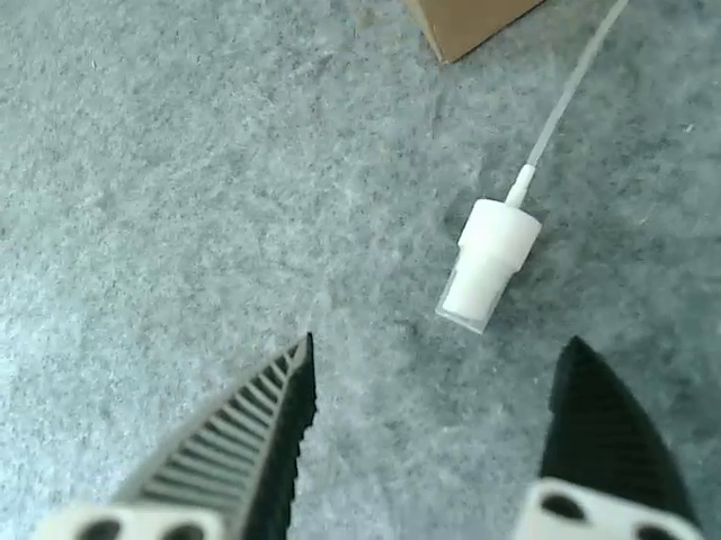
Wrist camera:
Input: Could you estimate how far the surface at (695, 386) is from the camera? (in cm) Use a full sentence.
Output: From the lens, the surface at (695, 386) is about 14.6 centimeters away.
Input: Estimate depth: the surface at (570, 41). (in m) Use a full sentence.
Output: Measured from the camera, the surface at (570, 41) is 0.170 meters away.
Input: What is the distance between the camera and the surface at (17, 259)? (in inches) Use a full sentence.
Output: From the viewpoint of this photo, the surface at (17, 259) is 10.6 inches away.
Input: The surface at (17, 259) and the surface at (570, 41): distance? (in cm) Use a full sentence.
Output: As the crow flies, the surface at (17, 259) to the surface at (570, 41) is 27.8 centimeters.
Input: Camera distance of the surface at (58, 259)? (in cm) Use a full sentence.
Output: The surface at (58, 259) sits 25.6 centimeters from the camera.
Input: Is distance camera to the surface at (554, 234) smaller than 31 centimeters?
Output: Yes
